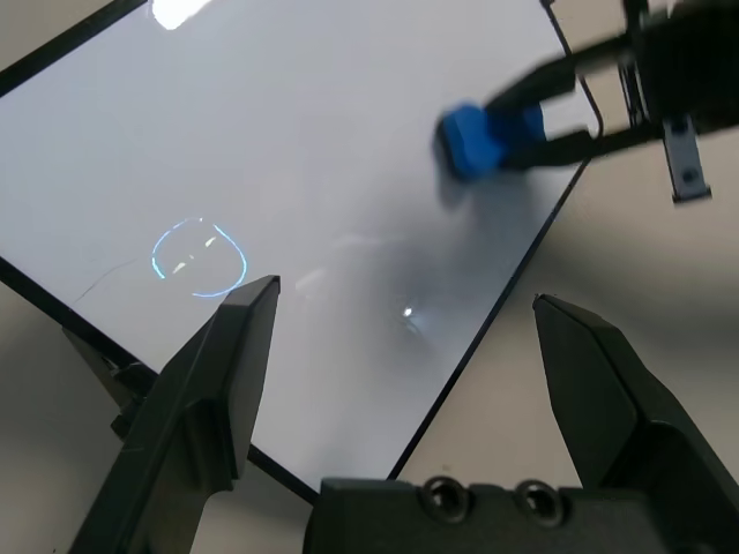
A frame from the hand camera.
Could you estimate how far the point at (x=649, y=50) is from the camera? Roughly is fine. 19cm
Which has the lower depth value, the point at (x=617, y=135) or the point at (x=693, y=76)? the point at (x=693, y=76)
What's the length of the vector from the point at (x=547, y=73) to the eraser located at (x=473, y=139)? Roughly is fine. 5cm
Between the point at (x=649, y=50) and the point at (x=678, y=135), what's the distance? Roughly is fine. 4cm
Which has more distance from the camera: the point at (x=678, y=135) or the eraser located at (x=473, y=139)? the eraser located at (x=473, y=139)
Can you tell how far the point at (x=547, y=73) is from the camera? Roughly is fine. 23cm
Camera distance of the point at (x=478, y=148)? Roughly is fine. 24cm
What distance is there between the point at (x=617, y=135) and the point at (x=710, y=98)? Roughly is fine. 4cm
